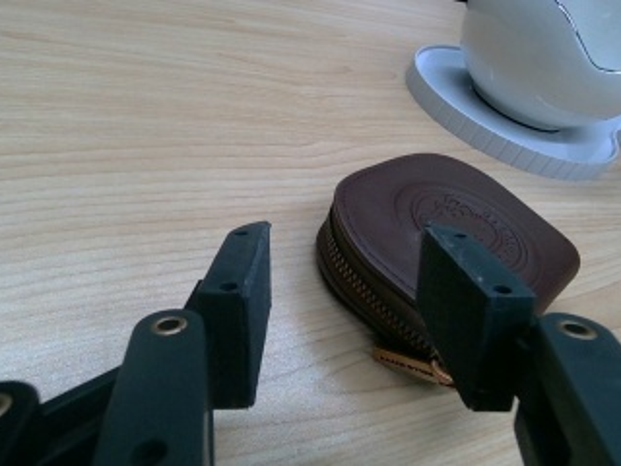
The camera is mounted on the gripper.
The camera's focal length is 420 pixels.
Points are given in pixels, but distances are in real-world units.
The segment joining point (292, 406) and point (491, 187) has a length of 13.6 centimetres.
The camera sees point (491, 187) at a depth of 19.8 centimetres.
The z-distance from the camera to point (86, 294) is 13.5 centimetres.
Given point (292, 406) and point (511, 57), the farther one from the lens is point (511, 57).
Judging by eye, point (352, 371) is 14.3 centimetres from the camera.
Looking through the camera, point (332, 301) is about 16.1 centimetres away.
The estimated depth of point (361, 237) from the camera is 14.3 centimetres.
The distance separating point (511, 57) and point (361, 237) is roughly 19.4 centimetres.
